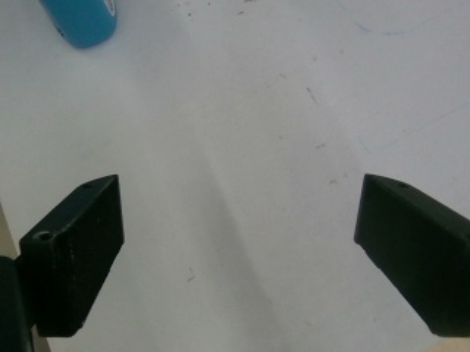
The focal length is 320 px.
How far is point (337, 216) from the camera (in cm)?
21.6
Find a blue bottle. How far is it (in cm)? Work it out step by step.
Location: (78, 18)
Endpoints: (53, 24), (115, 24)
Apparent span = 115 - 53 = 62 px
True span ≈ 4.4 cm
Distance from the camera = focal length · true span / apparent span = 320 · 4.4 / 62 = 22.7 cm
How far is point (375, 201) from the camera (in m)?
0.093
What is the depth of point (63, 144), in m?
0.234
